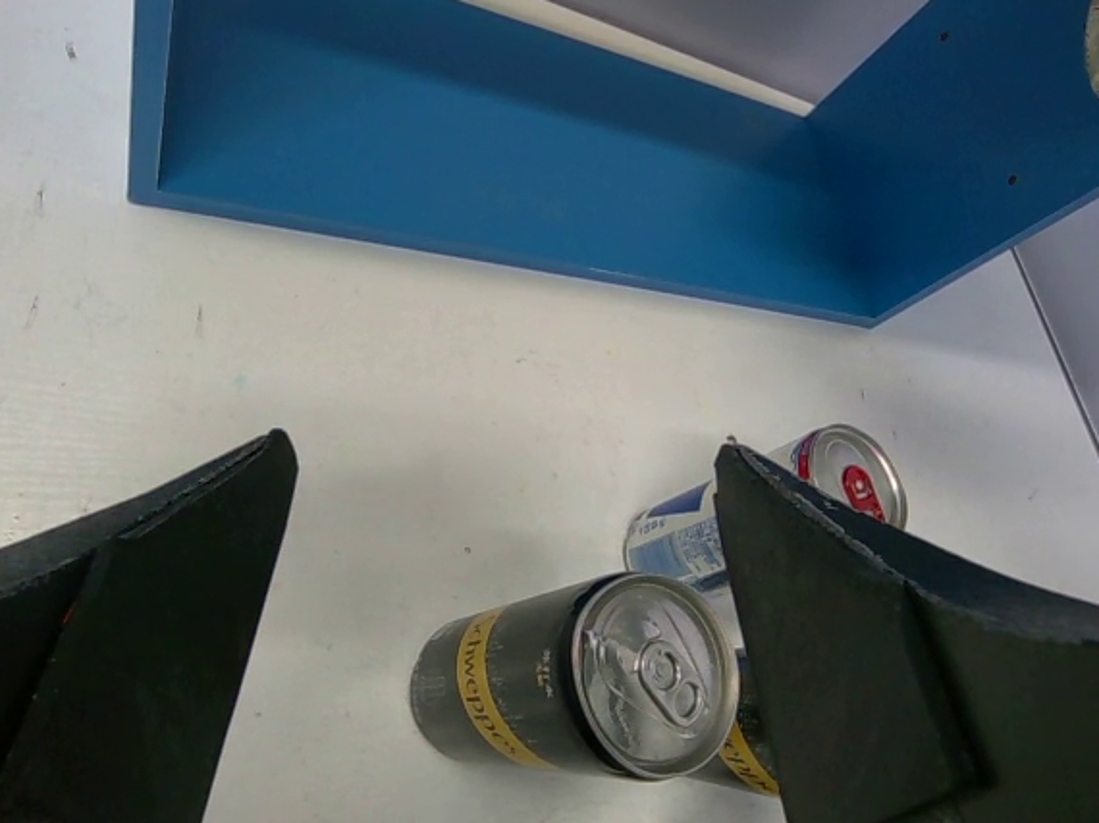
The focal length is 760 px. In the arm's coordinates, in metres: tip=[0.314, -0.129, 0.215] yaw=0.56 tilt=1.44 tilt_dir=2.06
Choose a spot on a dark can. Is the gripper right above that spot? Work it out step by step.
Dark can: at (604, 675)
Going straight down, the gripper lands at: (285, 635)
Offset right in the picture ≈ 0.060 m
Offset up in the picture ≈ -0.028 m
Picture right, in the arm's axes = (cos(yaw), sin(yaw)) = (cos(0.56), sin(0.56)) = (0.847, 0.531)
Picture up, in the arm's axes = (-sin(yaw), cos(yaw)) = (-0.531, 0.847)
Move = offset right × picture right + offset up × picture up = 0.060 × (0.847, 0.531) + (-0.028) × (-0.531, 0.847) = (0.066, 0.008) m
New position = tip + move = (0.314, -0.129) + (0.066, 0.008) = (0.380, -0.121) m
Distance to move = √(0.066² + 0.008²) = 0.066 m
Lined up (within 0.02 m)? 0.066 ≥ 0.02, so no
